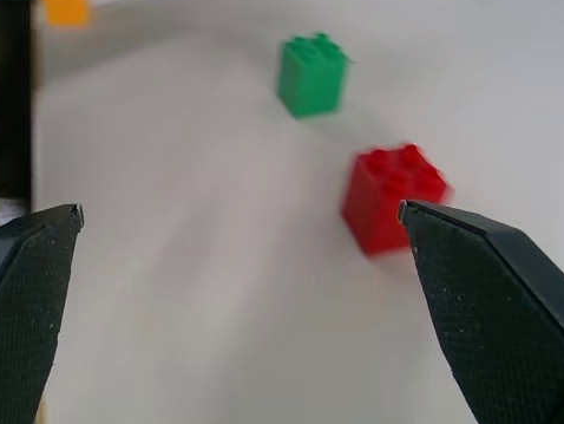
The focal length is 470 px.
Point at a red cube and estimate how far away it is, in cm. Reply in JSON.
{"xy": [389, 197], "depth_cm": 18.8}
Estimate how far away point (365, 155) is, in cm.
20.7
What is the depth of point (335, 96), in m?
0.285
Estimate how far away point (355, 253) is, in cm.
21.0
